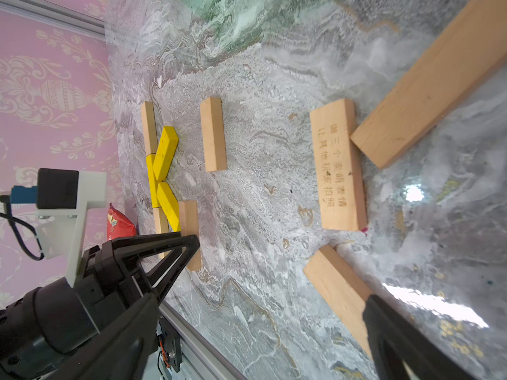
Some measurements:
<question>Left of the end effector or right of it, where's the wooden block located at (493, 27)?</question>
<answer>The answer is right.</answer>
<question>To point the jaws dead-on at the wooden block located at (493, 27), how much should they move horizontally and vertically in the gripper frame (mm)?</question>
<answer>It's 90 mm to the right and 102 mm up.</answer>
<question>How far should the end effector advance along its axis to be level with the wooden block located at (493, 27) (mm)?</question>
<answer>37 mm ahead.</answer>
